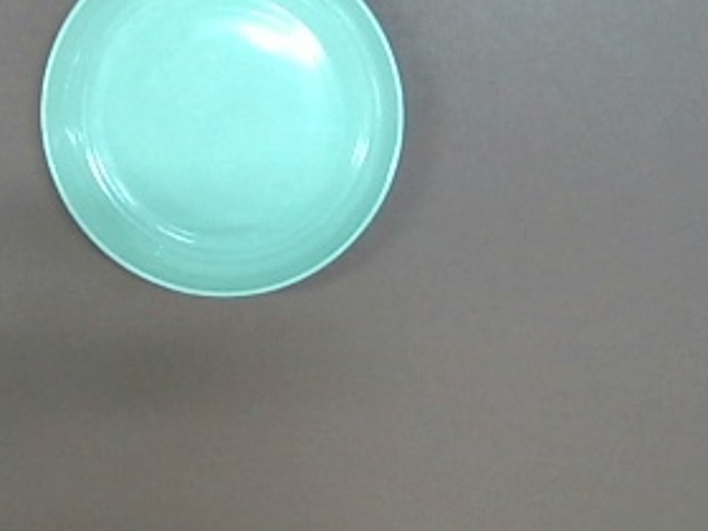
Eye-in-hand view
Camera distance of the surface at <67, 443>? 0.590m
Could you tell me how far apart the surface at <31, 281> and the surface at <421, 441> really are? 0.251m
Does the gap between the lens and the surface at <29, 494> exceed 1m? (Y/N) N
